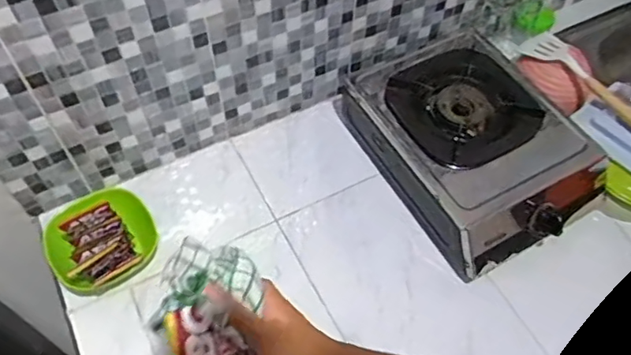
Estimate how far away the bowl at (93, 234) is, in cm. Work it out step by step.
Opposite edges: (50, 267), (151, 214)
True size ≈ 16.8 cm
Size in pixels = sqrt((151 - 50)^2 + (267 - 214)^2) = 114 px
Focal length ≈ 550 px
Distance from the camera = focal length * true size / size in pixels = 550 * 16.8 / 114 = 81.1 cm
